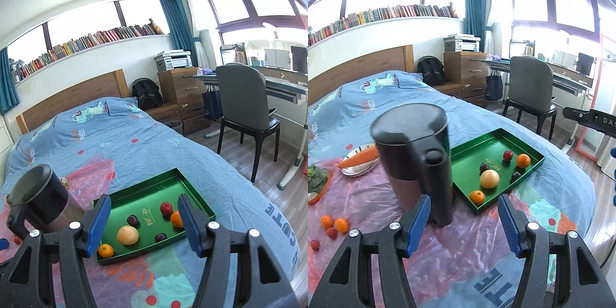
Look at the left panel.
Please tell me the depth of the tray seen at (x=198, y=199) as seen from the camera.
A) 66 centimetres
B) 36 centimetres
Answer:
B) 36 centimetres
Given point (x=107, y=277) and point (x=46, y=150), return the one closer to the camera.
A) point (x=46, y=150)
B) point (x=107, y=277)
Answer:
B) point (x=107, y=277)
Work out whether point (x=220, y=213) or point (x=34, y=224) is the more distant one.
A) point (x=220, y=213)
B) point (x=34, y=224)
Answer:
A) point (x=220, y=213)
Is point (x=24, y=148) nearer the camera than the kettle seen at (x=39, y=199) is?
A) Yes
B) No
Answer:
B) No
Tell me the distance from the viewpoint to point (x=184, y=129).
A) 179 centimetres
B) 92 centimetres
Answer:
A) 179 centimetres
